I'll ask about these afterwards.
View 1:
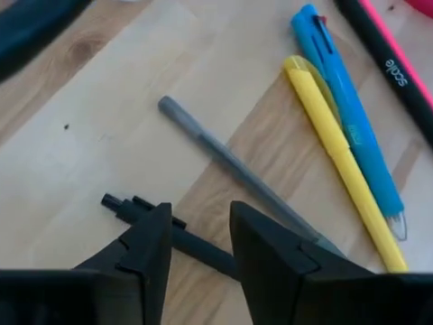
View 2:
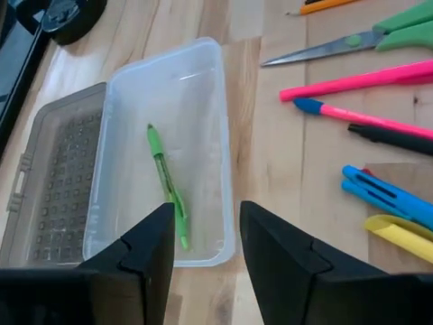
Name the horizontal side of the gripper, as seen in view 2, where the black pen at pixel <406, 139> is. Right
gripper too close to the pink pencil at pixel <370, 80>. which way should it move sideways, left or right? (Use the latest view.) Left
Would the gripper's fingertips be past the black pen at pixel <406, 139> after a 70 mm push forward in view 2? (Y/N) N
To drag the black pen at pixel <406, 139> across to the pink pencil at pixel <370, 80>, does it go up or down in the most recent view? Up
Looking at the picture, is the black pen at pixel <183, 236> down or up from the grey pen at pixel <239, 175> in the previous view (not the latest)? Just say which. Down
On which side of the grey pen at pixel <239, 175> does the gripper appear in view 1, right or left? Left
